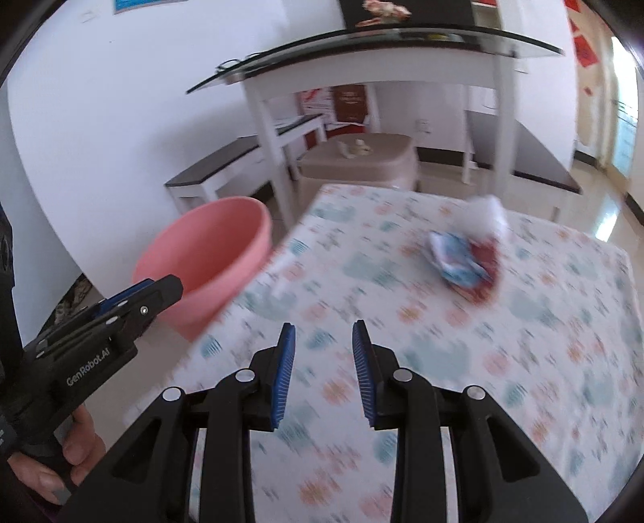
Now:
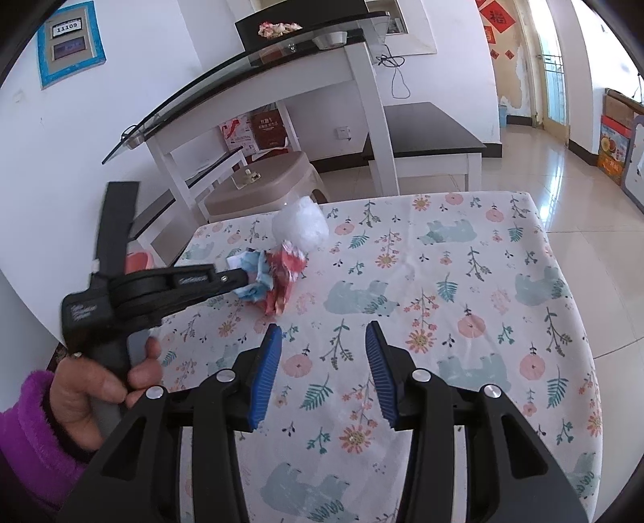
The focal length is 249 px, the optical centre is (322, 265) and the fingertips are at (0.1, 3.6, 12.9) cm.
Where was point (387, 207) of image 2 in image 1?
[538, 229]
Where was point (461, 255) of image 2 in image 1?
[590, 290]
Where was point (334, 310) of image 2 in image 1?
[517, 315]
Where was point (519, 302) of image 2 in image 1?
[621, 339]
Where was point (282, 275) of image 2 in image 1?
[490, 268]
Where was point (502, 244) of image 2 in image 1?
[611, 289]
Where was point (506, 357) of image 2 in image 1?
[613, 378]
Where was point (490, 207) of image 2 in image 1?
[604, 255]
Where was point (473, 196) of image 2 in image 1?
[594, 241]
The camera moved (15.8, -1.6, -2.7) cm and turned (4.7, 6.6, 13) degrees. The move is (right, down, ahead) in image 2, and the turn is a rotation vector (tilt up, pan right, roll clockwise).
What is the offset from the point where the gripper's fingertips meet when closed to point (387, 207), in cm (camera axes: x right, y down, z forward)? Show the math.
In image 1: (538, 229)
Lens distortion: too large to triangulate
Depth ≈ 29.2 cm
Right of the camera ≈ 7.9 cm
Down from the camera ≈ -7.1 cm
Offset = (right, down, depth) - fingertips = (7.9, -7.1, 29.2) - (0.1, 3.6, 12.9) = (7.8, -10.7, 16.3) cm
If I closed now, would that point be between the fingertips? no
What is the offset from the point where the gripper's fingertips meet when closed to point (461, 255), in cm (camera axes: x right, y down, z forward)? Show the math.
In image 1: (590, 290)
Lens distortion: too large to triangulate
Depth ≈ 21.5 cm
Right of the camera ≈ 13.5 cm
Down from the camera ≈ -0.9 cm
Offset = (right, down, depth) - fingertips = (13.5, -0.9, 21.5) - (0.1, 3.6, 12.9) = (13.4, -4.5, 8.6) cm
If I closed now, would that point be between the fingertips? no
